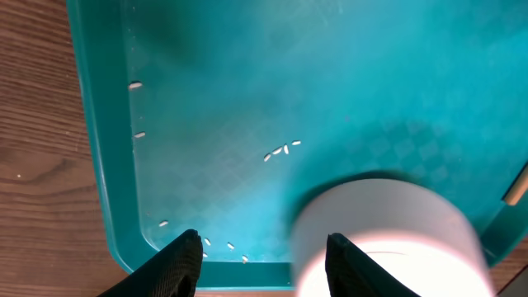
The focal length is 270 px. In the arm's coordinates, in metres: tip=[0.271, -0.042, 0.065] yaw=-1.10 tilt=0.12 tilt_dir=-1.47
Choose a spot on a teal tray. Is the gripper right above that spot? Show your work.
Teal tray: at (380, 79)
Going straight down, the gripper lands at: (250, 148)
Offset right in the image ≈ 0.072 m
Offset up in the image ≈ 0.040 m
Image right, in the arm's axes = (cos(yaw), sin(yaw)) = (cos(-1.10), sin(-1.10)) = (0.454, -0.891)
Image up, in the arm's axes = (-sin(yaw), cos(yaw)) = (0.891, 0.454)
Move = offset right * image right + offset up * image up = 0.072 * (0.454, -0.891) + 0.040 * (0.891, 0.454) = (0.068, -0.046) m
Target = tip + move = (0.271, -0.042) + (0.068, -0.046) = (0.339, -0.088) m
Distance to move = sqrt(0.068^2 + (-0.046)^2) = 0.082 m
Lined up (within 0.02 m)? 0.082 >= 0.02, so no
